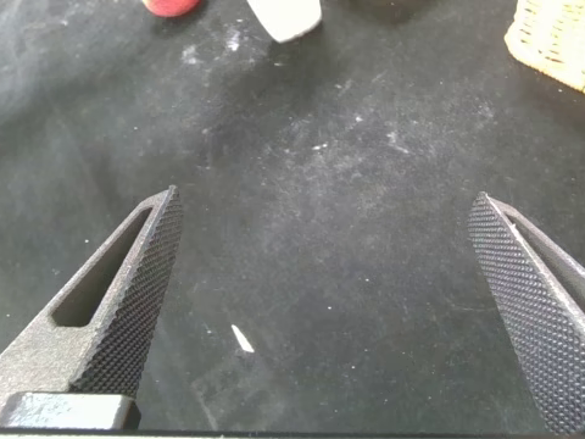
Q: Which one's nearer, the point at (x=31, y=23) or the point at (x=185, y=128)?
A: That's the point at (x=185, y=128).
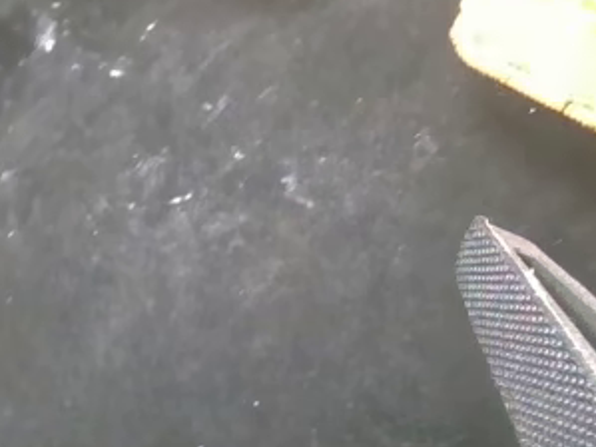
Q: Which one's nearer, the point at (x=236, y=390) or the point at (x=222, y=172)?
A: That's the point at (x=236, y=390).
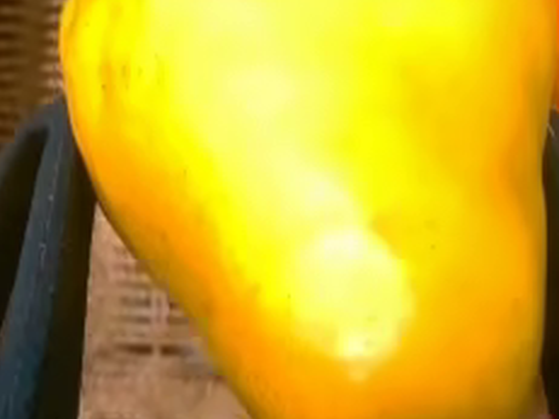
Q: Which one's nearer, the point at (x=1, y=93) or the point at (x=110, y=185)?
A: That's the point at (x=110, y=185).
